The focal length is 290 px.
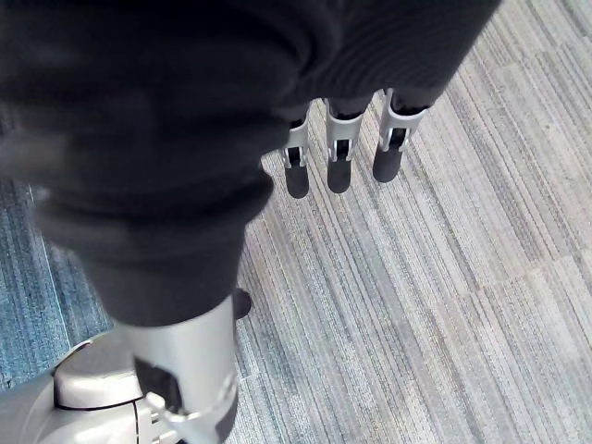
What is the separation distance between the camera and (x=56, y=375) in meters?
0.199

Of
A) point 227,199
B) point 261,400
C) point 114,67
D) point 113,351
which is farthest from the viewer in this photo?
point 261,400

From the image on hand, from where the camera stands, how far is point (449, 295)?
52.2 cm

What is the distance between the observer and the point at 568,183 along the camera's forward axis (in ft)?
1.753

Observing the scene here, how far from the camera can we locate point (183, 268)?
0.072 meters

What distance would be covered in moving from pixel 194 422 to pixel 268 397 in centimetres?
44.0

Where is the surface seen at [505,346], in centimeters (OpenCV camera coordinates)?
(38.5, 19.0, 50.4)

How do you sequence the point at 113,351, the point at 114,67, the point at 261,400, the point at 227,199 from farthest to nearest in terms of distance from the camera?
the point at 261,400
the point at 113,351
the point at 227,199
the point at 114,67

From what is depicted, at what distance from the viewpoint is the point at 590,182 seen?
53.3 cm

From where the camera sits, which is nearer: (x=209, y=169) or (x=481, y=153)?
(x=209, y=169)

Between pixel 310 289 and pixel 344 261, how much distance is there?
8.2cm

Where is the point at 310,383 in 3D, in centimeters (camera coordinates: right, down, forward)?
(4.9, 25.3, 50.2)

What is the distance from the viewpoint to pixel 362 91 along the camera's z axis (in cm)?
7.4

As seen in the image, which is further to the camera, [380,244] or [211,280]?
[380,244]

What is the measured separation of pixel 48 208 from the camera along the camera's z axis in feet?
0.210

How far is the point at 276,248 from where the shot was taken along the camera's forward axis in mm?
538

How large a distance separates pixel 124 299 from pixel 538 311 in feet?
2.175

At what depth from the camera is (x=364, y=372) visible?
50.4 centimetres

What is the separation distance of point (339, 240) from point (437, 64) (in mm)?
478

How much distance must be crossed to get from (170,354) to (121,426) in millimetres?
158

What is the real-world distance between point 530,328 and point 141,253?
2.154 feet

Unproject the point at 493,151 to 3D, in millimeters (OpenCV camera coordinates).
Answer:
(398, -160, 552)
